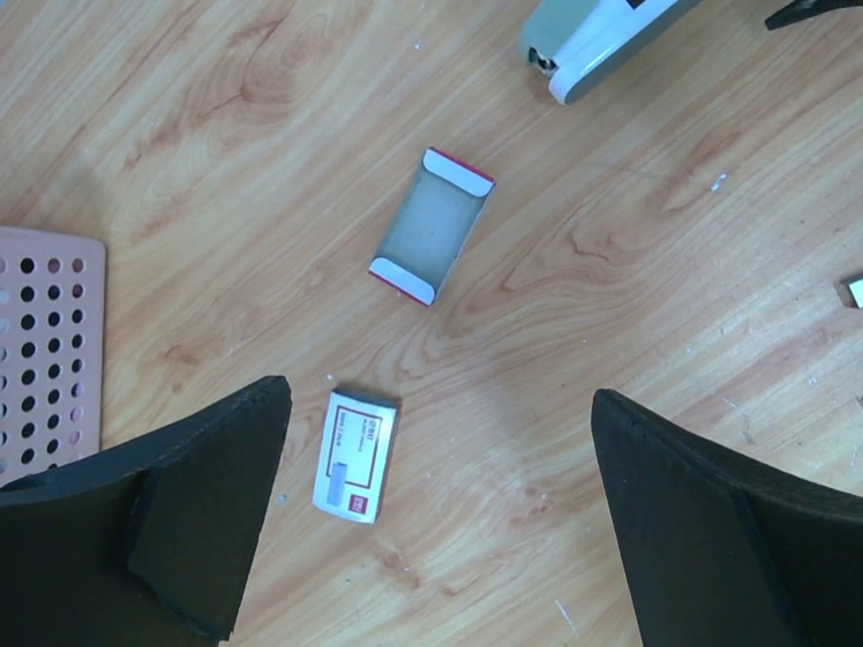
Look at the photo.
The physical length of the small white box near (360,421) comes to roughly 0.071 m.
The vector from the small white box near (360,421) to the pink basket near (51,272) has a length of 0.189 m.
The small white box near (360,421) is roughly 0.038 m across.
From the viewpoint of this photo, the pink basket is 0.286 m away.
